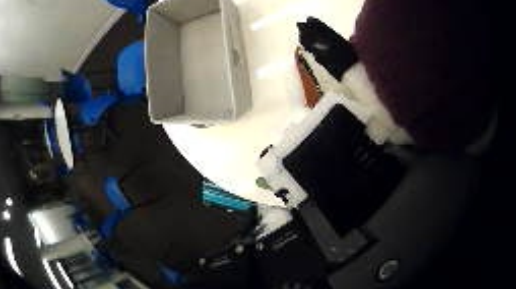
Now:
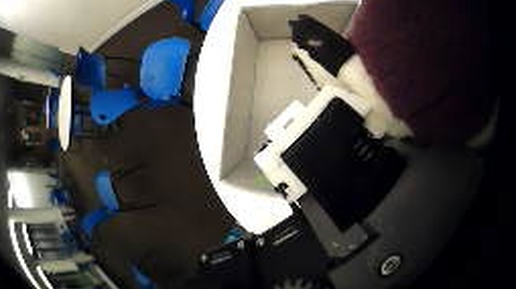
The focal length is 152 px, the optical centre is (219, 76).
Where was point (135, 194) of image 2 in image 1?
[144, 194]
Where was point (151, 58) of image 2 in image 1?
[123, 63]
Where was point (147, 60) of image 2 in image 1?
[121, 66]
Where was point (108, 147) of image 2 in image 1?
[111, 158]
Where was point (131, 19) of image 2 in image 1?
[102, 34]
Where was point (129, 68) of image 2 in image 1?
[109, 78]
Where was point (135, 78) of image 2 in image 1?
[115, 85]
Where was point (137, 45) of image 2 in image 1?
[110, 57]
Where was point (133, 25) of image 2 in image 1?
[105, 39]
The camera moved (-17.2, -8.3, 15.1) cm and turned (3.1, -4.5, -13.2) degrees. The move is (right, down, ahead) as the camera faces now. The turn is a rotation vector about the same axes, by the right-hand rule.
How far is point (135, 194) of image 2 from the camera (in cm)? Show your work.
Same point in image 1: (144, 194)
Lens distortion: too large to triangulate
Depth ≈ 155.7 cm
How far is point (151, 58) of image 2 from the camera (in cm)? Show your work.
Same point in image 1: (123, 63)
Lens distortion: too large to triangulate
Depth ≈ 116.0 cm
